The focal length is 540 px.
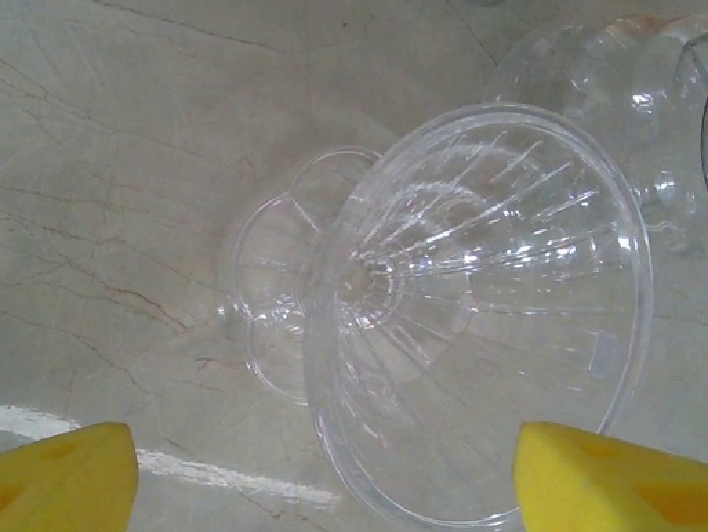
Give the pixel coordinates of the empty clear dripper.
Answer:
[480,314]

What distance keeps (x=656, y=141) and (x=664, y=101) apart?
2.1cm

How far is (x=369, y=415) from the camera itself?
0.213 meters

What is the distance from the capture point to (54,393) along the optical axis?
0.160 m

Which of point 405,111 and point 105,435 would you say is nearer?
point 105,435

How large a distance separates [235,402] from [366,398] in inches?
2.03

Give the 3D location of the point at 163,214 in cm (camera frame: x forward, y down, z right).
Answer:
(16.9, -1.6, -6.1)

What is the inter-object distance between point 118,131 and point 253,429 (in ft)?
0.362

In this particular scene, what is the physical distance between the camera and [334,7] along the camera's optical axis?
189 millimetres

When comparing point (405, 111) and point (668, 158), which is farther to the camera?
point (668, 158)

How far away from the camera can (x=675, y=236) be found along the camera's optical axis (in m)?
0.294

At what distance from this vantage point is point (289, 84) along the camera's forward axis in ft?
0.604

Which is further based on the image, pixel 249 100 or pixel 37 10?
pixel 249 100

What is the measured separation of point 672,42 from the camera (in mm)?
276

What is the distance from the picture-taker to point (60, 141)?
0.153 metres

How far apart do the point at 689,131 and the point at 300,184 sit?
0.222m

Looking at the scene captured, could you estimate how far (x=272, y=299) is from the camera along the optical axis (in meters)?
0.190

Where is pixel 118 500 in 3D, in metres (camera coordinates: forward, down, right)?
(0.085, 0.038, -0.038)
